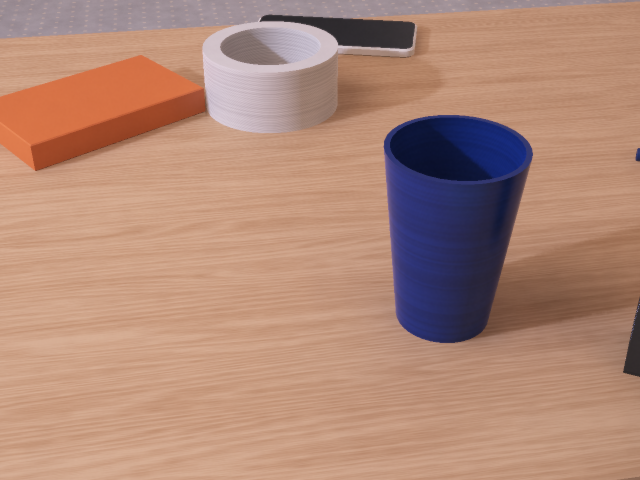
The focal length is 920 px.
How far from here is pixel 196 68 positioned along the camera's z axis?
783 mm

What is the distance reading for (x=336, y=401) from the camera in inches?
17.58

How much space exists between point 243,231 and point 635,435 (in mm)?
259

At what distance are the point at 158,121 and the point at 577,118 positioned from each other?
0.317 m

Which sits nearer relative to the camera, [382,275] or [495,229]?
[495,229]

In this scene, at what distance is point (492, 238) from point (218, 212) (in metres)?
0.209

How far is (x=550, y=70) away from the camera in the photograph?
78.1 cm

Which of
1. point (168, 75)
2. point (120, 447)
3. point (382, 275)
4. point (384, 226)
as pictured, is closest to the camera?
point (120, 447)

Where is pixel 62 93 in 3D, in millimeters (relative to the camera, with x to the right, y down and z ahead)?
(-193, -110, 691)

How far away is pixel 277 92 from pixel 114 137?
12.2 cm

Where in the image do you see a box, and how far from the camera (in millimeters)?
(94, 110), 667 millimeters

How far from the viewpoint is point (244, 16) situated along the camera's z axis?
2.996m

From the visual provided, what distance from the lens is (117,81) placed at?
2.329 feet

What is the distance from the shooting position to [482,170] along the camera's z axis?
48.2cm

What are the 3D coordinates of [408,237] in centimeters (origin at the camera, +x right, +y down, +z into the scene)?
(4.3, -0.1, 45.1)

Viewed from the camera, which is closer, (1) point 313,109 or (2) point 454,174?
(2) point 454,174

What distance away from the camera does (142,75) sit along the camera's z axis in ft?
2.360

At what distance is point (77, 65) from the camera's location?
78.7cm
